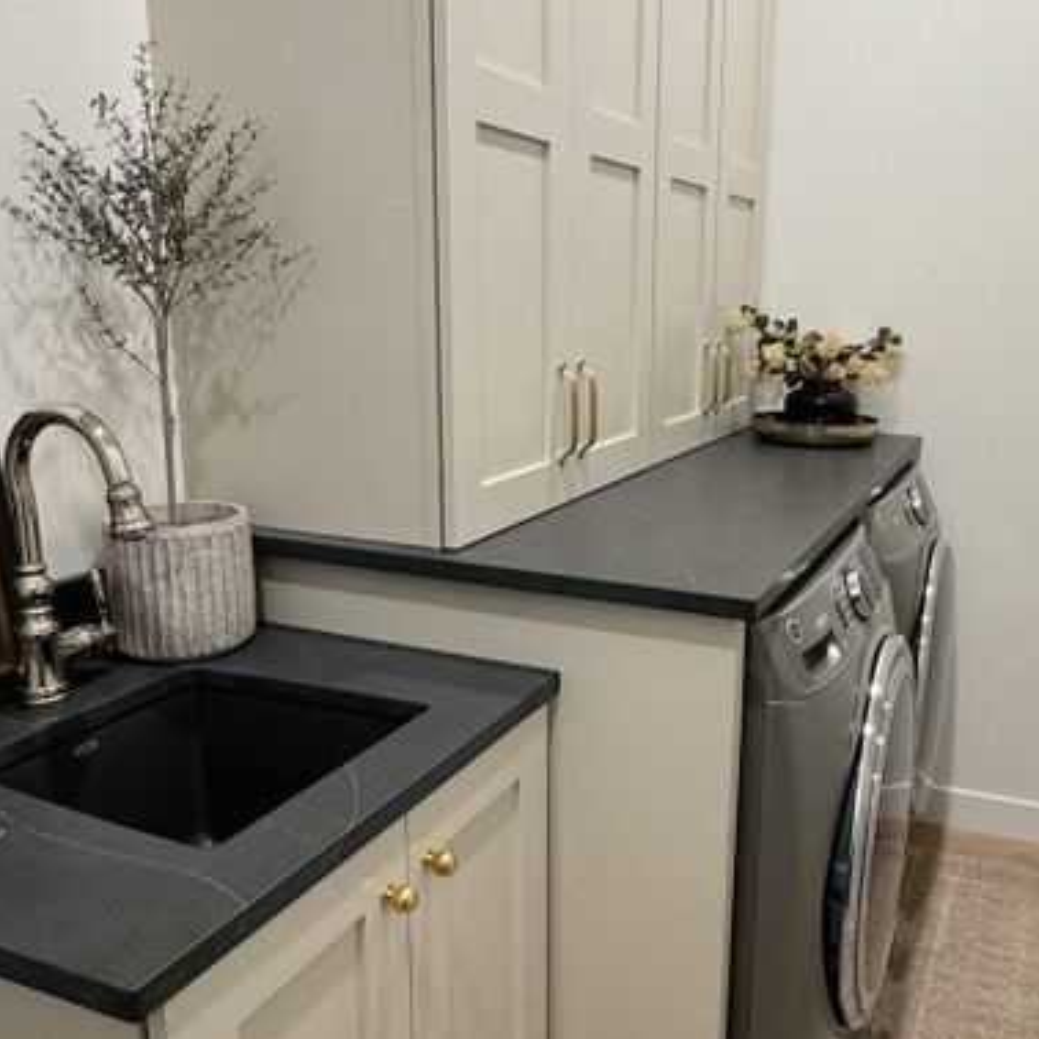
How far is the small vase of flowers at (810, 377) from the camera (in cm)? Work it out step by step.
Endpoints: (736, 338), (903, 339)
Real size: about 37.0 cm
Size in the image = sqrt((903 - 736)^2 + (339 - 338)^2) = 167 px
Focal length: about 1090 px
Distance = focal length * real size / size in the image = 1090 * 37.0 / 167 = 241.5 cm
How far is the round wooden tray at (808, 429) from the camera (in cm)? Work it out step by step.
Endpoints: (751, 430), (878, 434)
Real size: about 27.5 cm
Size in the image = sqrt((878 - 751)^2 + (434 - 430)^2) = 127 px
Distance = focal length * real size / size in the image = 1090 * 27.5 / 127 = 236.0 cm
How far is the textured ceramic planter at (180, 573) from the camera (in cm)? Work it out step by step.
Endpoints: (183, 502), (183, 664)
Real size: about 20.1 cm
Size in the image = 664 - 502 = 162 px
Distance = focal length * real size / size in the image = 1090 * 20.1 / 162 = 135.2 cm
